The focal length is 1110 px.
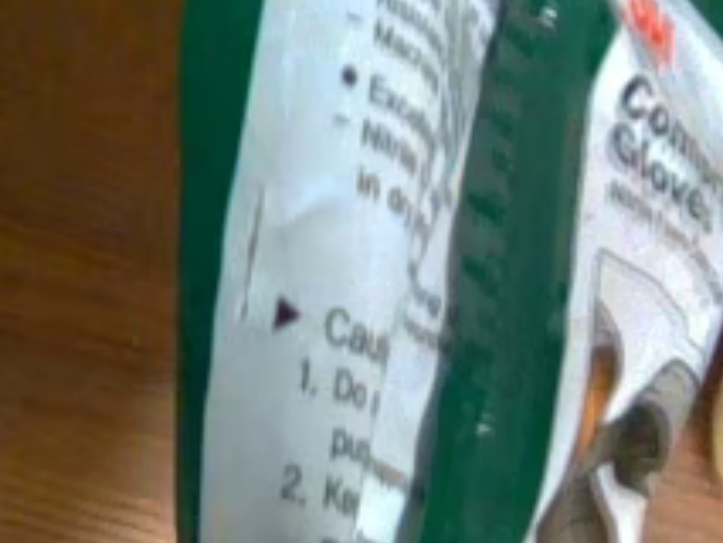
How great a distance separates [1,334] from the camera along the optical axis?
7.40 inches

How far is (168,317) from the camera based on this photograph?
7.95 inches

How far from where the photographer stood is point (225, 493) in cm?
7.4

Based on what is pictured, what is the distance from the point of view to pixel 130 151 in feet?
0.638

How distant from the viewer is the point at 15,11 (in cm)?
18.2

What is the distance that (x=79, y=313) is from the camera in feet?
0.637

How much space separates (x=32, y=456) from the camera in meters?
0.193

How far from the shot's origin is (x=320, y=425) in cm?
7.6
